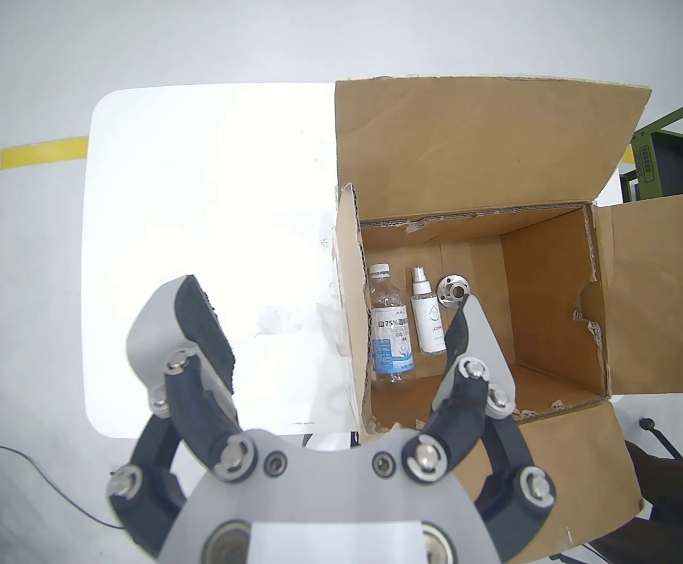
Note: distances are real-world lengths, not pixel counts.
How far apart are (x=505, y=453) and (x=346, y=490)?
0.051 metres

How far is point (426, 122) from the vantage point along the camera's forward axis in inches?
7.84

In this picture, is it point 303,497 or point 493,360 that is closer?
point 303,497

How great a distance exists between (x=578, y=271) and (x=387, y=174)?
11.03 inches

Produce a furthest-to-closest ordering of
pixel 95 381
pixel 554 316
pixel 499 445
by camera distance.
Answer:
pixel 95 381, pixel 554 316, pixel 499 445

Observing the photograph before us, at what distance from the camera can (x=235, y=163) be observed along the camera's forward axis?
0.419 metres

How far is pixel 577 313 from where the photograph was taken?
12.14 inches

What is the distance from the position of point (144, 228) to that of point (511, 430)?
510 mm

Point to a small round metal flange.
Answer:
(451, 287)

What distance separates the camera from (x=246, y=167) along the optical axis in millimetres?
420

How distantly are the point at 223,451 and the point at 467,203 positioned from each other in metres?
0.299

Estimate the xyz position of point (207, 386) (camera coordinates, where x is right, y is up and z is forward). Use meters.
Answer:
(-0.039, -0.032, 0.078)

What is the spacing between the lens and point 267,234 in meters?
0.418

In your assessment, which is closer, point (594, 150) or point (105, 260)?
point (594, 150)

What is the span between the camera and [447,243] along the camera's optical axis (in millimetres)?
432

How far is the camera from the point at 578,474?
255 mm

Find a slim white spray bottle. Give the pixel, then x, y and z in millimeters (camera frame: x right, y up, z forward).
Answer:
(429, 321), at (151, -57, 396)

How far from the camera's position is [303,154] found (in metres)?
0.426

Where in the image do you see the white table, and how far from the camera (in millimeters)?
[212, 186], 415 millimeters

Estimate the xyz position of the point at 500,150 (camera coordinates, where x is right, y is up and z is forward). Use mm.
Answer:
(154, 122, 224)
